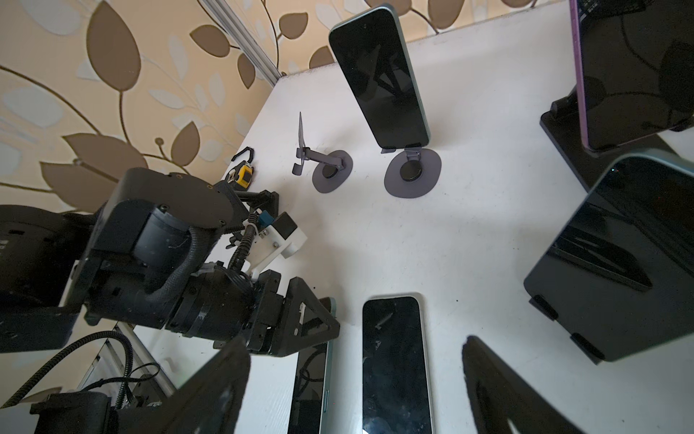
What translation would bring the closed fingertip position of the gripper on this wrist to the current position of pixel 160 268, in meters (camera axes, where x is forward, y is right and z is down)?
(0.080, -0.140, -0.011)

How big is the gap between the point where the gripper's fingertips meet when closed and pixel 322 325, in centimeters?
18.9

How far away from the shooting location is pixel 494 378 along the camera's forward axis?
0.236 feet

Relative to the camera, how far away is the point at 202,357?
1.292 feet

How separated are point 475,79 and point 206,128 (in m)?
0.652

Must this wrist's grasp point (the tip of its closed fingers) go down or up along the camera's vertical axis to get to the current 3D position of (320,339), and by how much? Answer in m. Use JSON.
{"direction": "down", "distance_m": 0.074}

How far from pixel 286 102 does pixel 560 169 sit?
60.8cm

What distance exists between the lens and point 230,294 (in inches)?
8.77

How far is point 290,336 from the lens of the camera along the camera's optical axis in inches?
8.64

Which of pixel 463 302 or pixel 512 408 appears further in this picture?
pixel 463 302

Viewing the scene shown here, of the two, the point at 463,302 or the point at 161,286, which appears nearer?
the point at 161,286

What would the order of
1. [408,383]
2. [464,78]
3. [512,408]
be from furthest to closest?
1. [464,78]
2. [408,383]
3. [512,408]

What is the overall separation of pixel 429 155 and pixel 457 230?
0.118 metres

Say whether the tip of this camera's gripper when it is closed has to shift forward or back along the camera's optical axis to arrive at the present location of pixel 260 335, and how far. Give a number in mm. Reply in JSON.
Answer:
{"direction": "forward", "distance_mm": 114}

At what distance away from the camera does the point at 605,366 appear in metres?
0.191

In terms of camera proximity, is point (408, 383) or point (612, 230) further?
point (408, 383)

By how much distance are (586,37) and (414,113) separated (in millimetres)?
141

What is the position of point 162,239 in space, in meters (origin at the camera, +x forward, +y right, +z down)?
(0.167, -0.133, 0.019)

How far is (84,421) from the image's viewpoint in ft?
0.934

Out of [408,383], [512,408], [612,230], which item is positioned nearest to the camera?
[512,408]

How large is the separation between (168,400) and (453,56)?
0.519m

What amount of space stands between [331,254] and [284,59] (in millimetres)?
626

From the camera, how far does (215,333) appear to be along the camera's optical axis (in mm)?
214

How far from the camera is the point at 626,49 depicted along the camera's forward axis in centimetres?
18.1

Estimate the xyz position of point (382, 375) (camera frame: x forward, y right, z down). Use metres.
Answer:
(0.256, 0.028, 0.163)

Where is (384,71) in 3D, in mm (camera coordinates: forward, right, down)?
(241, 29, -129)

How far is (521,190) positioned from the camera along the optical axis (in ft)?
0.912
